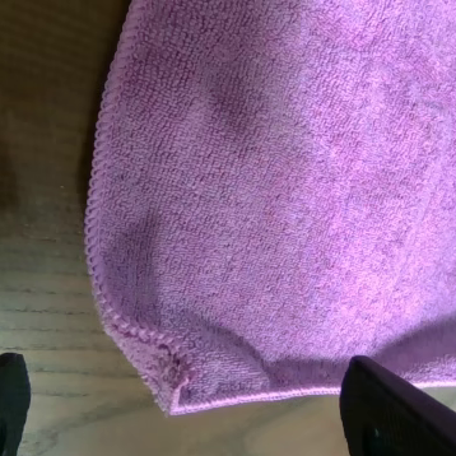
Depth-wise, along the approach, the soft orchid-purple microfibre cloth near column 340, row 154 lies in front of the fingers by 10.9 cm.
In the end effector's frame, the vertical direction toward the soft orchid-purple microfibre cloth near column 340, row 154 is up.
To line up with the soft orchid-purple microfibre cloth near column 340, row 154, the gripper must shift right.
